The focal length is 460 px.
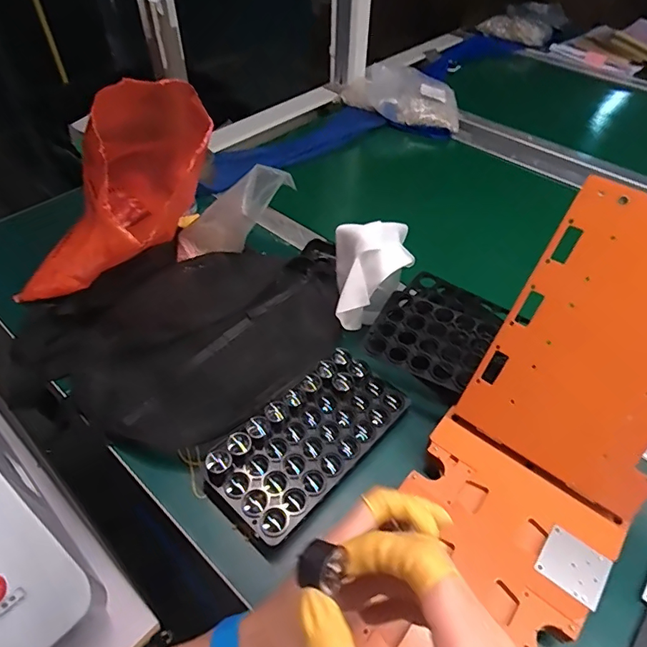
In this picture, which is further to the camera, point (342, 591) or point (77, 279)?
point (77, 279)

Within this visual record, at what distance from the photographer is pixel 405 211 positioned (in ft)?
3.105

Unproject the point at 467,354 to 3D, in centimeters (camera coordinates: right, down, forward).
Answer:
(14.5, 3.2, 46.8)

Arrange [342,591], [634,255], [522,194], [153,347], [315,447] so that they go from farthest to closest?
[522,194] > [153,347] > [315,447] > [634,255] > [342,591]

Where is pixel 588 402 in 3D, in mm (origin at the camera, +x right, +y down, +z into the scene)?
(220, 66, 382)

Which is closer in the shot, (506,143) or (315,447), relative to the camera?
(315,447)

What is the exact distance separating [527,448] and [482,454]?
40mm

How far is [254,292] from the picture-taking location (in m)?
0.557

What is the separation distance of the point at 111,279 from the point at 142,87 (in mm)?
211

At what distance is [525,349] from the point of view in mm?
404

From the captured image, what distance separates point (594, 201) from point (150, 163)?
529mm

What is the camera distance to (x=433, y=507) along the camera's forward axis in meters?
0.336

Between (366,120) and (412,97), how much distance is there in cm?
9.8

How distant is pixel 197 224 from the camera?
0.600 metres

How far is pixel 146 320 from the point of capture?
51.4 cm

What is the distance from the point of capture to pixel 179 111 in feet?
1.792

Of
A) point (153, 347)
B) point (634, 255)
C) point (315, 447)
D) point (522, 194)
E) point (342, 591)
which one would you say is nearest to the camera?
point (342, 591)

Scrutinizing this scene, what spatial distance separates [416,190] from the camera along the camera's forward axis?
3.071 ft

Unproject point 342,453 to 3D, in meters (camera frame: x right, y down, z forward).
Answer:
(0.017, 0.123, 0.435)

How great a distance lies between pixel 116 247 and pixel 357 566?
1.155ft

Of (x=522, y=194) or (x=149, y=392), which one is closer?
(x=149, y=392)

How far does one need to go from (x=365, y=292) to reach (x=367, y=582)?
0.313m

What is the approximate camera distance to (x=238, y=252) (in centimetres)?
59.3
